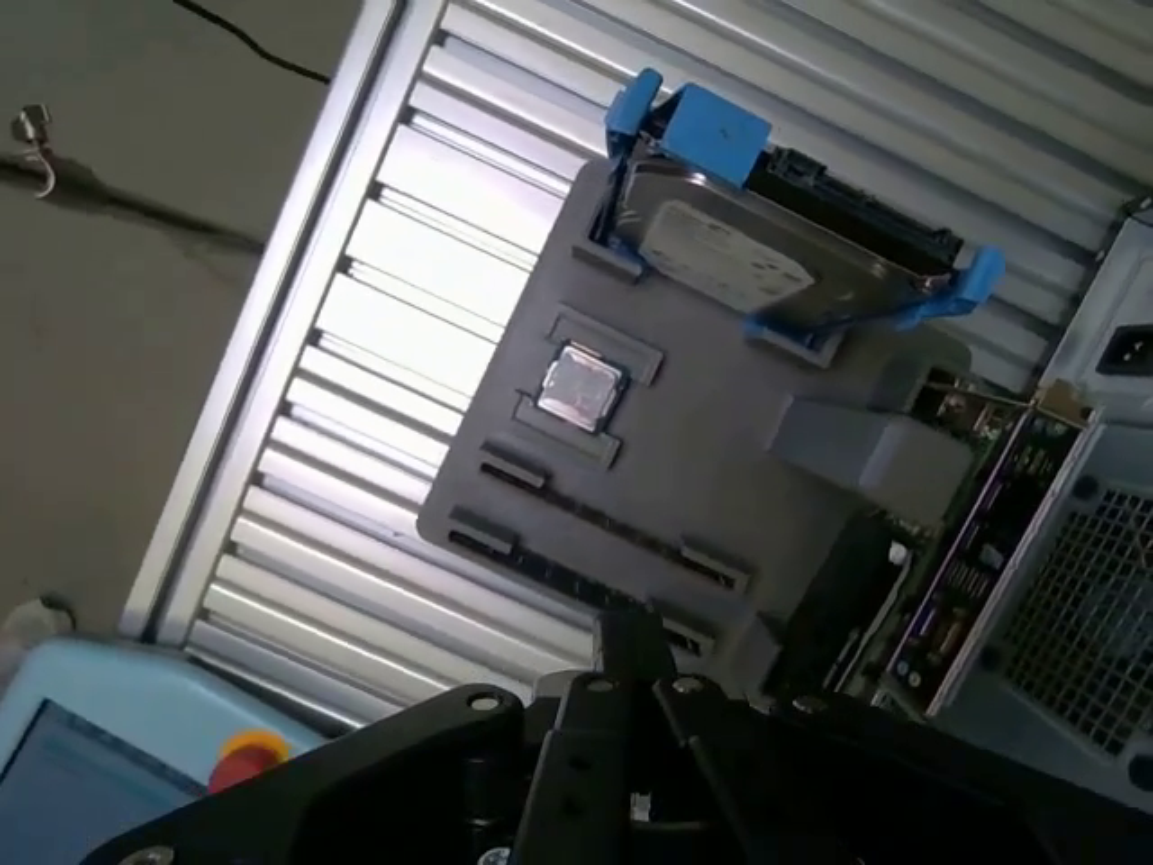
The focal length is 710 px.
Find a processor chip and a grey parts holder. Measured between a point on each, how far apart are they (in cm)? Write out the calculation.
Processor chip: at (582, 386), depth ≈ 34.1 cm
Grey parts holder: at (609, 476), depth ≈ 35.6 cm
Offset across the image ≈ 4.6 cm
Depth offset = 35.6 − 34.1 = 1.5 cm
Straight-line distance = √(offset across the image² + depth offset²) = √(4.6² + 1.5²) = 4.8 cm
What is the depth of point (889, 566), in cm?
29.0
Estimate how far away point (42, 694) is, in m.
0.343
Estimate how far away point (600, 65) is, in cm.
34.2
